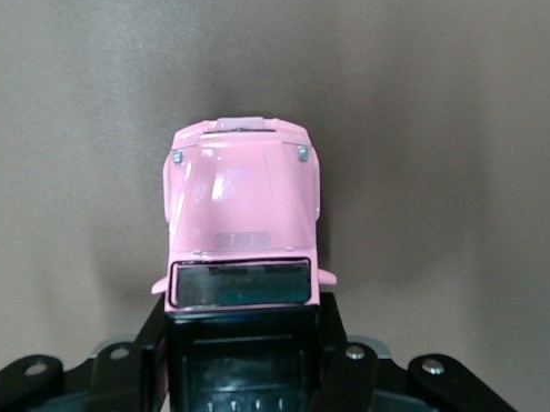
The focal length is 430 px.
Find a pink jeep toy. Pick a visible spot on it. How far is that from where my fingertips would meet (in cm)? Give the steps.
Where the fingertips would meet: at (247, 313), depth ≈ 16.4 cm
Pink jeep toy: at (242, 176), depth ≈ 12.2 cm
Ahead = object depth − fingertip depth = 12.2 − 16.4 = -4.2 cm
Right of the fingertips ≈ 0.1 cm
Down from the fingertips ≈ -5.5 cm
Distance = √(ahead² + right² + down²) = √((-4.2)² + 0.1² + (-5.5)²) = 6.9 cm
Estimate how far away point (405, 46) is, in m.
0.162
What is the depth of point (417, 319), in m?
0.175
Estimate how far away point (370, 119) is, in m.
0.164
